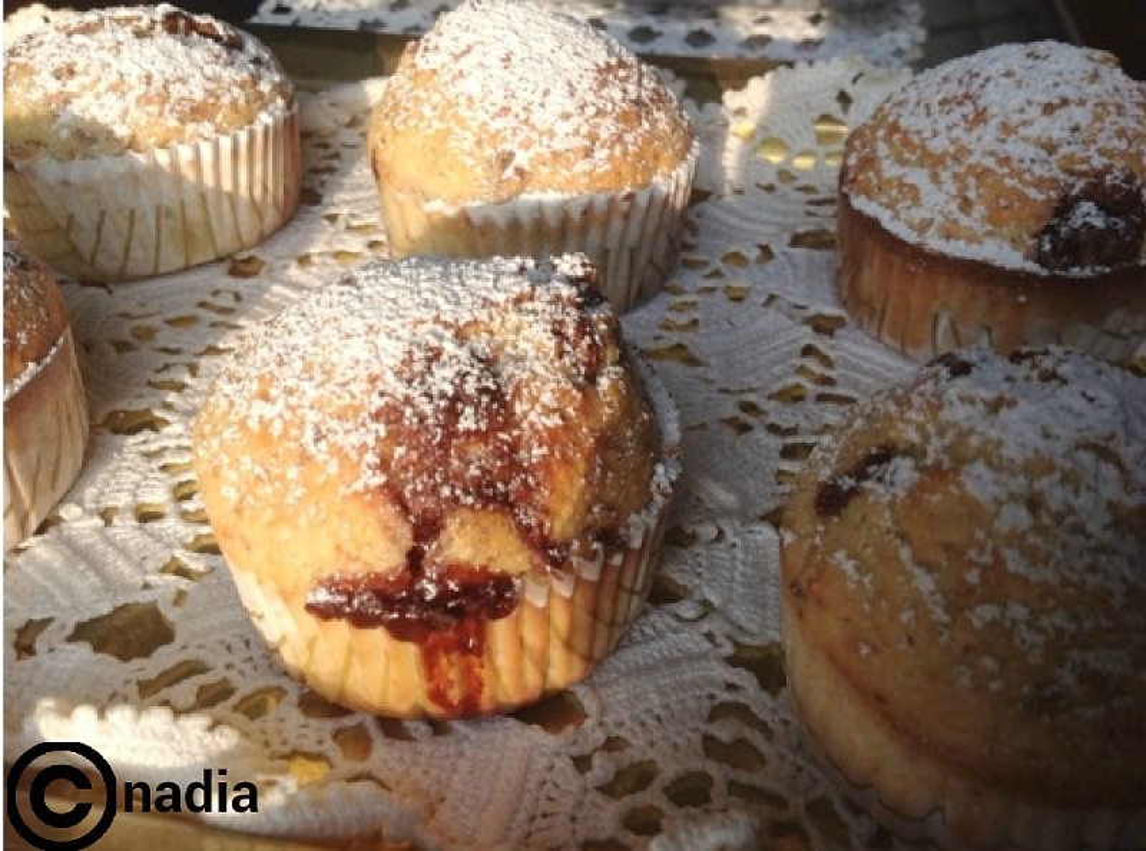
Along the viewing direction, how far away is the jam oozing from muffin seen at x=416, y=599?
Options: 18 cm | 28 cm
28 cm
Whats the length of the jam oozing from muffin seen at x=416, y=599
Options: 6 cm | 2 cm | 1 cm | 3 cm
3 cm
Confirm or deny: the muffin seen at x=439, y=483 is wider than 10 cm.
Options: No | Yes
No
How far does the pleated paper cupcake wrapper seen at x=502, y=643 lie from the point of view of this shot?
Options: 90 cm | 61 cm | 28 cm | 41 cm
28 cm
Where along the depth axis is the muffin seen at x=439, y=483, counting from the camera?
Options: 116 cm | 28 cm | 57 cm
28 cm
